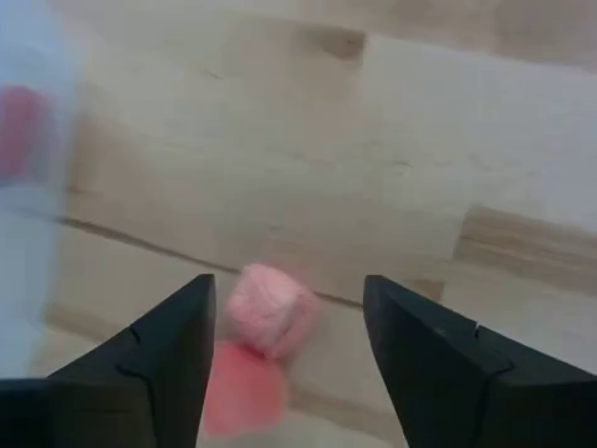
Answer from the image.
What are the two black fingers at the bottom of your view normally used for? Gripping and picking up objects
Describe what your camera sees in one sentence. Two black gripper fingers reach over a pale brown surface with a small pinkish lump and a flatter red object between them, and a blurry whitish-blue object with a red patch sits at the left edge.
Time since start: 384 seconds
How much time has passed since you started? 384 seconds
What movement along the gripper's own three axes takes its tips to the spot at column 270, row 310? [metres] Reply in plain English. About 0.008 meters to the left, 0.015 meters down and 0.015 meters forward.
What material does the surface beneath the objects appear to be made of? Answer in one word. Wood
